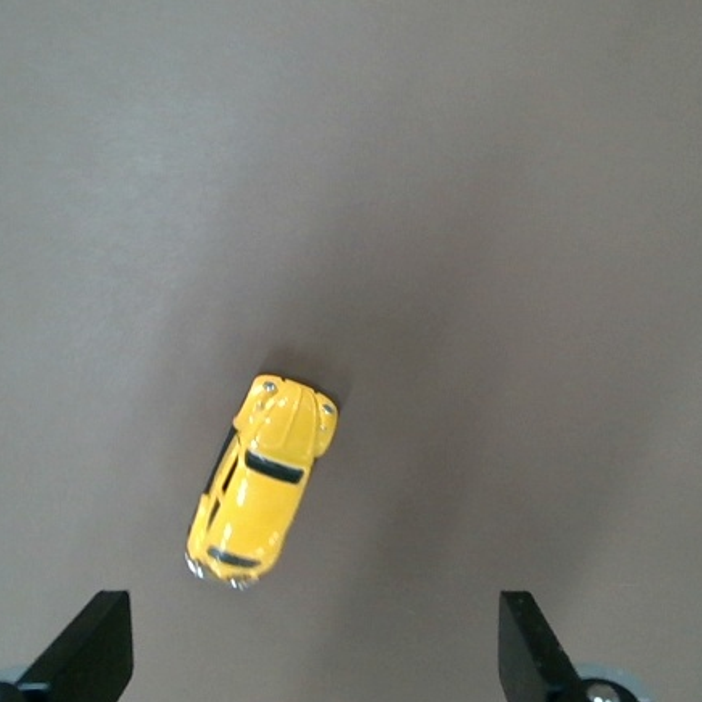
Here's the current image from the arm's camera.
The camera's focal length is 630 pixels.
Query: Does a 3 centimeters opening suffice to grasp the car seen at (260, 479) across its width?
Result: no
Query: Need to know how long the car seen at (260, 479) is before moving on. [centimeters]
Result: 11 centimeters
